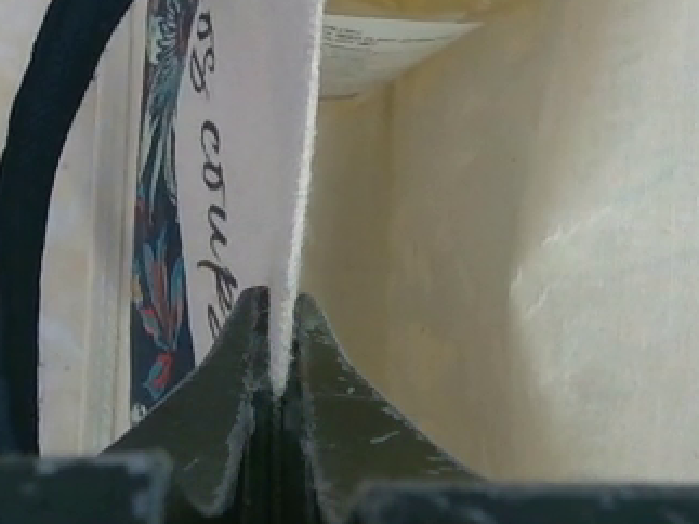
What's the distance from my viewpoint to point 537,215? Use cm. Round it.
Looks like 24cm.
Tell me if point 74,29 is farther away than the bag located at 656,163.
no
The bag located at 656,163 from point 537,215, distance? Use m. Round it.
I get 0.04m.
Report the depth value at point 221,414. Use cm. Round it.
9cm from the camera.
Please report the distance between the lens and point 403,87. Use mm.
Estimated at 316mm.
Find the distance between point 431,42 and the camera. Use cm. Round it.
26cm or so.
